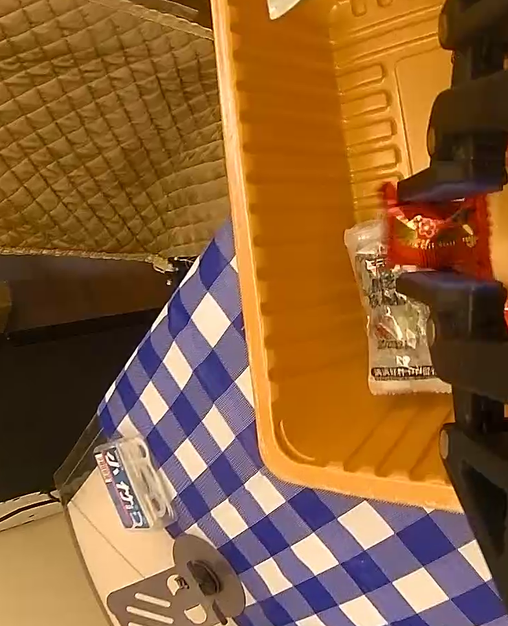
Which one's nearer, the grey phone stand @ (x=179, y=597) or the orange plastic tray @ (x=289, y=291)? the orange plastic tray
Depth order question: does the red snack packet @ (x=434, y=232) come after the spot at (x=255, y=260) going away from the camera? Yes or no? no
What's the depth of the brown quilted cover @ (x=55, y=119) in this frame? approximately 0.598 m
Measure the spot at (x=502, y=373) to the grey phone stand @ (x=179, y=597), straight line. approximately 0.373 m
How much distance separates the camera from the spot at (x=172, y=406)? approximately 0.401 m
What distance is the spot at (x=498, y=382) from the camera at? approximately 0.076 m
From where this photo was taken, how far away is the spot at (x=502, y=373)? approximately 0.075 m
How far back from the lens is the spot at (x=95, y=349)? approximately 0.948 m
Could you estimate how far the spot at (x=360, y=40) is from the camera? approximately 0.244 m
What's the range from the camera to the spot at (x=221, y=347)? approximately 0.348 m
